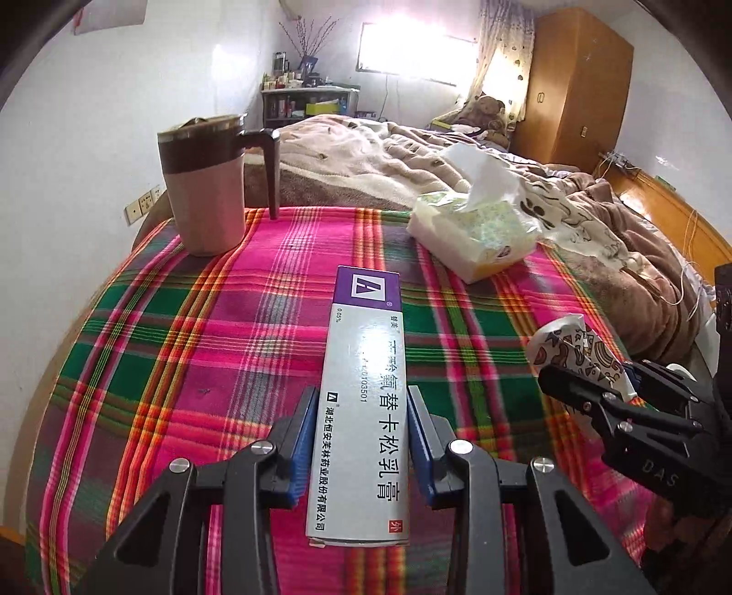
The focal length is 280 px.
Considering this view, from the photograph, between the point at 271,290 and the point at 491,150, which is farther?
the point at 491,150

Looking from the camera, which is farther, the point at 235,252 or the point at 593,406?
the point at 235,252

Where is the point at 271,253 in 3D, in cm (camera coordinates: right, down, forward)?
(-8.7, -6.4, 25.3)

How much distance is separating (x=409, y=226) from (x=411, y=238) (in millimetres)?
13

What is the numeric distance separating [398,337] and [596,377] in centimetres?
12.0

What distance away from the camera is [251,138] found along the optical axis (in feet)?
0.658

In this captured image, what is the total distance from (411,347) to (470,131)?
2361 mm

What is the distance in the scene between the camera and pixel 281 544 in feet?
0.338

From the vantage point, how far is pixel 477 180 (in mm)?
227

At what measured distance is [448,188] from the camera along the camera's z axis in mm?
545

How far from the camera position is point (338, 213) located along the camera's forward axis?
1.035 ft

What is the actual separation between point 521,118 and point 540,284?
99.32 inches

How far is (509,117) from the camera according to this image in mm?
1748

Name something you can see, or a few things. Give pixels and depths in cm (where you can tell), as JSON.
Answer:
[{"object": "ointment box", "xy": [364, 403], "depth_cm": 10.5}, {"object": "bed", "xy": [412, 151]}, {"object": "plaid bench", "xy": [137, 366], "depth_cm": 15.5}]

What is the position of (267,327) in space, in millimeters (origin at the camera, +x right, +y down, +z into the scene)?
(-70, 4, 197)

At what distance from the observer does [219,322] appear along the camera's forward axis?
0.193m

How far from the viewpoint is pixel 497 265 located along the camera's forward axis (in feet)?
0.826

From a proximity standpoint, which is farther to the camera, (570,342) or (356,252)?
(356,252)
